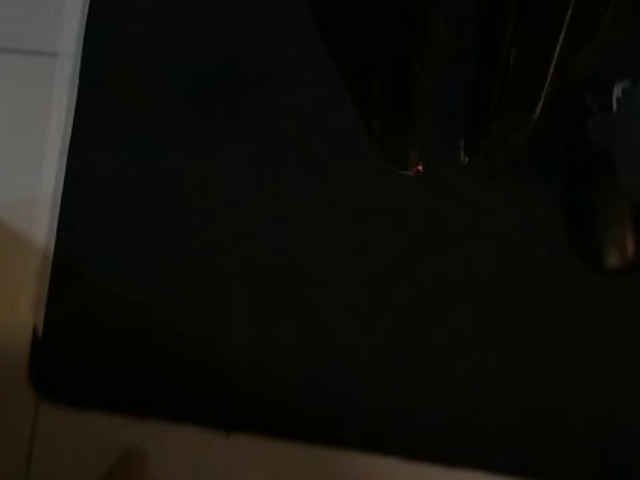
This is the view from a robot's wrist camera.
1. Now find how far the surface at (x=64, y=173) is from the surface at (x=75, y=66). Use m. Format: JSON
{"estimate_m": 0.123}
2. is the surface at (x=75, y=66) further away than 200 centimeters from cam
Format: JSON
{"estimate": false}
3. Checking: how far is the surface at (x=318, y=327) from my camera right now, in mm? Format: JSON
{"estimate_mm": 649}
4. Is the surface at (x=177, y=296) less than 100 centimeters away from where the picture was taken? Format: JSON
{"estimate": true}
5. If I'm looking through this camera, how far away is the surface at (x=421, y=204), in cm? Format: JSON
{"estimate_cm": 62.1}
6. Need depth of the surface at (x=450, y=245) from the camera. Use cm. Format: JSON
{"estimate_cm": 61.5}
